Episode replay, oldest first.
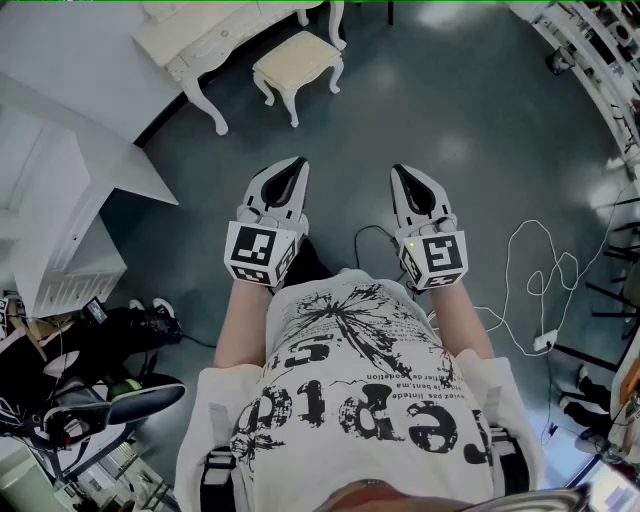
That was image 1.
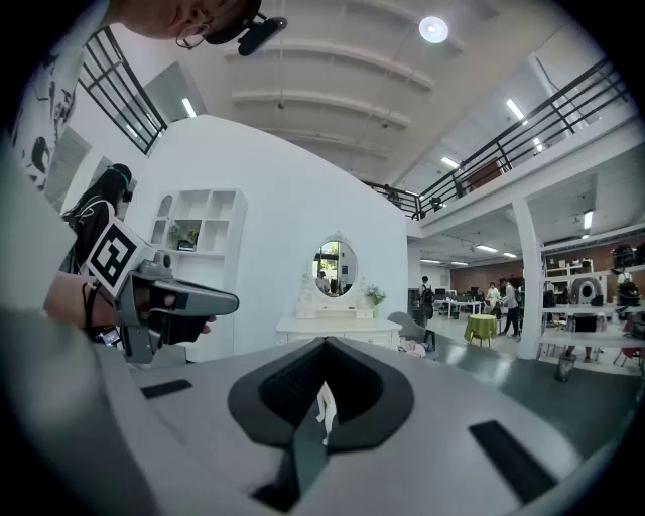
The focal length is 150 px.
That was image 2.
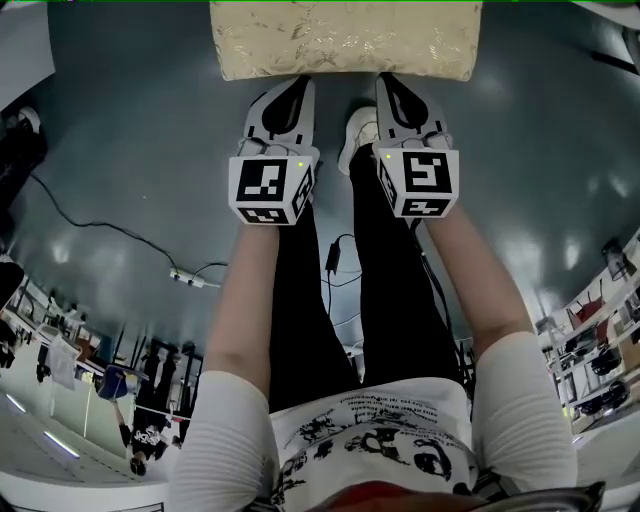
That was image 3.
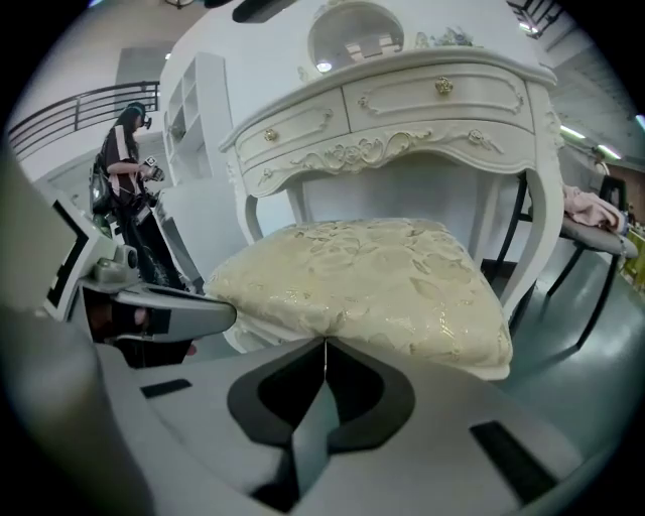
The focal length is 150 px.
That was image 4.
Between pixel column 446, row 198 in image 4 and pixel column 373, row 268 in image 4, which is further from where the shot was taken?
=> pixel column 446, row 198 in image 4
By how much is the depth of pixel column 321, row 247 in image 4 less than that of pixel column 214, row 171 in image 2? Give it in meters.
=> 1.34
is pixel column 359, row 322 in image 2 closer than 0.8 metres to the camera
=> nope
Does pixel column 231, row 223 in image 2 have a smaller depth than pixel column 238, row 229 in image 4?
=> nope
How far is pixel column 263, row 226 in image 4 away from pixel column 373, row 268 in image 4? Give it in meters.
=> 1.18
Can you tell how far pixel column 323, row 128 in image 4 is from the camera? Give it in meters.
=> 0.28
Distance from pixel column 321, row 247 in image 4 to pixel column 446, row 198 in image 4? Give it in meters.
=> 0.69
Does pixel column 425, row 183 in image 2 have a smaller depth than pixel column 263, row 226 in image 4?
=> nope
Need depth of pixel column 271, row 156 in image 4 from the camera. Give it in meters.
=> 0.36
